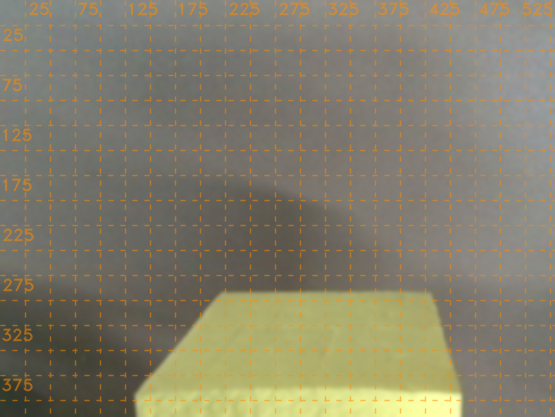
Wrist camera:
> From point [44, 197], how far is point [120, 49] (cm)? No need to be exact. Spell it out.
Eight centimetres
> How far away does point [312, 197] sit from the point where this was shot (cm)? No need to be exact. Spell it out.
Twenty-six centimetres
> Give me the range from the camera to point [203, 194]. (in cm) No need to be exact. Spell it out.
Twenty-seven centimetres
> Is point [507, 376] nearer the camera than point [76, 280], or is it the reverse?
Point [507, 376]
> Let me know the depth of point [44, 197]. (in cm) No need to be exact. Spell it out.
Twenty-nine centimetres
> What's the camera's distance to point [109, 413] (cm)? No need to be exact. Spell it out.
Thirty-one centimetres
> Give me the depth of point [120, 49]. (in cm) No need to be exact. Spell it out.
Twenty-seven centimetres
